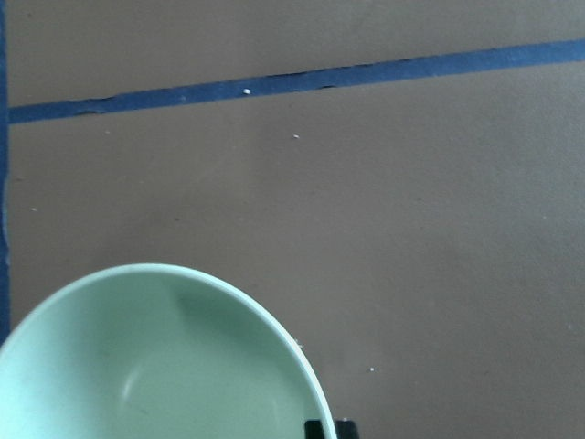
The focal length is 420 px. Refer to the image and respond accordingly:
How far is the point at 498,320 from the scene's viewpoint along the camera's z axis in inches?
7.67

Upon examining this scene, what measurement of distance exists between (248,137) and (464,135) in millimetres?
106

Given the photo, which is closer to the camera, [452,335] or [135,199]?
[452,335]

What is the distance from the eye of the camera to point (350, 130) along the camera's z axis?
20.9cm

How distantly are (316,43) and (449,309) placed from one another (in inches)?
5.72

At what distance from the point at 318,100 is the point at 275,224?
0.066m

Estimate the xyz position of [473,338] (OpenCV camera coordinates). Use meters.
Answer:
(0.084, 0.056, 0.196)

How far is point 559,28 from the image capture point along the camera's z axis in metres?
0.194

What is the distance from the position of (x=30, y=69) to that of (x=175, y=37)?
89 millimetres

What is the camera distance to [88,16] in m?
0.235

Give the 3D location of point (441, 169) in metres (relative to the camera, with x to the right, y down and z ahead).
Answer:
(0.070, -0.023, 0.201)

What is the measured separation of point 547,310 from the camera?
0.628 feet

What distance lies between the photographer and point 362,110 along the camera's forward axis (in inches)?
8.19

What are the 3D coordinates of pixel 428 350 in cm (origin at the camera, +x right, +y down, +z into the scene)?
(6.3, 6.3, 19.9)

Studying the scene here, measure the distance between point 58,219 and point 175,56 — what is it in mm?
110

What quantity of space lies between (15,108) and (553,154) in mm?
284

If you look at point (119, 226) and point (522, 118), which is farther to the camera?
point (119, 226)

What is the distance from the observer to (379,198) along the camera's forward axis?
0.205 metres

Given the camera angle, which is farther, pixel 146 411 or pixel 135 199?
pixel 135 199

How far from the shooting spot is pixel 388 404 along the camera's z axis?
20.1cm

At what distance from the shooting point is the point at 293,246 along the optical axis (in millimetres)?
212
